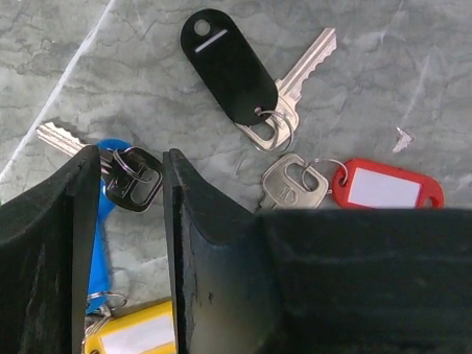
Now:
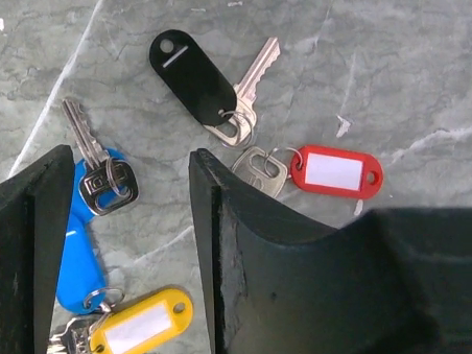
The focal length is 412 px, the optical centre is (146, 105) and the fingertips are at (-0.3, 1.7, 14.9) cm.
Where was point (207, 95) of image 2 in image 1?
[243, 89]
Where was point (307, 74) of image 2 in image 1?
[366, 75]
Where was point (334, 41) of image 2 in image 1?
[405, 38]
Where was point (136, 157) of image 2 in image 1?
[155, 152]
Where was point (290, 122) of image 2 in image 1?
[339, 130]
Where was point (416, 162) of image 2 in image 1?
out of view
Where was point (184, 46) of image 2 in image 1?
[222, 29]
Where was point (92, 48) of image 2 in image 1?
[116, 23]
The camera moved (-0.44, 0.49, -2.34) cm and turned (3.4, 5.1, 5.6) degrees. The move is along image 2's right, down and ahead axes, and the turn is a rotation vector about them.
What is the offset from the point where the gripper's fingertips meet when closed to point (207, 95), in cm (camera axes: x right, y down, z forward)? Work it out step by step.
In image 1: (243, 89)
Lens distortion: small
Without the rotation = (243, 89) rotated by (-3.4, -5.1, -5.6) degrees = (204, 106)
Parallax in y = 106 - 95 = 11 px
Pixels from centre = 106 - 105 = 1 px
Depth = (focal length * move down - pixels from centre * move ahead) / parallax = (412 * 0.49 - 1 * (-2.34)) / 11 = (201.88 - (-2.34)) / 11 = 204.22 / 11 = 18.6 cm
Right of the camera = (x - centre x) * depth / focal length = (207 - 146) * 18.6 / 412 = 2.8 cm
Down from the camera = (y - centre y) * depth / focal length = (95 - 105) * 18.6 / 412 = -0.5 cm
Offset = (right, down, depth) - fingertips = (2.8, -0.5, 18.6) - (-0.3, 1.7, 14.9) = (3.1, -2.2, 3.7) cm
If I closed now, would that point be between the fingertips? no
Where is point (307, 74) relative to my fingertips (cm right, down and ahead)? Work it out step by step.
In image 1: (366, 75)
Lens distortion: small
Without the rotation = (366, 75) rotated by (-3.4, -5.1, -5.6) degrees = (318, 82)
Parallax in x = 318 - 307 = 11 px
Pixels from centre = 318 - 146 = 172 px
Depth = (focal length * move right - pixels from centre * move ahead) / parallax = (412 * (-0.44) - 172 * (-2.34)) / 11 = (-181.28 - (-402.48)) / 11 = 221.2 / 11 = 20.1 cm
Right of the camera = (x - centre x) * depth / focal length = (307 - 146) * 20.1 / 412 = 7.9 cm
Down from the camera = (y - centre y) * depth / focal length = (74 - 105) * 20.1 / 412 = -1.5 cm
Offset = (right, down, depth) - fingertips = (7.9, -1.5, 20.1) - (-0.3, 1.7, 14.9) = (8.2, -3.2, 5.2) cm
If I closed now, would that point be between the fingertips? no
